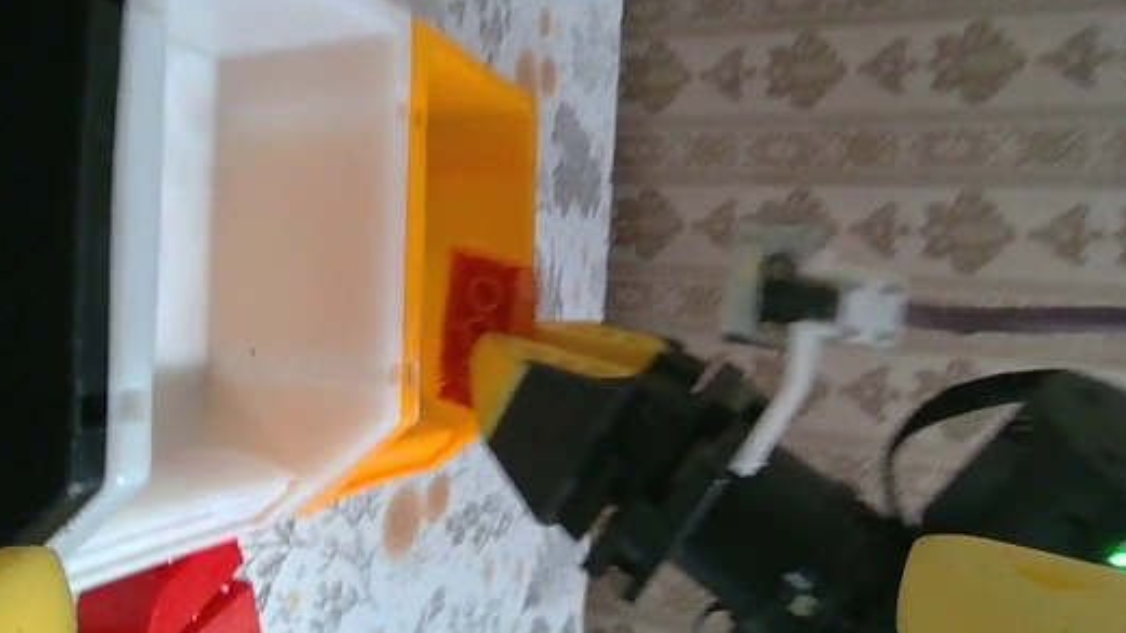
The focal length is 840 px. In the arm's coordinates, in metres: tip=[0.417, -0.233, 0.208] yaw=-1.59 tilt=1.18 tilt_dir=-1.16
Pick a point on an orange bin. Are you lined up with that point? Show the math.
Orange bin: pixel (474, 128)
Spot straight below the gripper: left of the image
Gap right in the image ~ 0.278 m
Gap up in the image ~ 0.084 m
Image right, in the arm's axes = (cos(yaw), sin(yaw)) = (cos(-1.59), sin(-1.59)) = (-0.019, -1.000)
Image up, in the arm's axes = (-sin(yaw), cos(yaw)) = (1.000, -0.019)
Move = gap right * image right + gap up * image up = 0.278 * (-0.019, -1.000) + 0.084 * (1.000, -0.019) = (0.079, -0.280) m
New position = tip + move = (0.417, -0.233) + (0.079, -0.280) = (0.496, -0.513) m
Length of the move = sqrt(0.079**2 + (-0.280)**2) = 0.291 m
Lined up (within 0.02 m)? 0.291 >= 0.02, so no
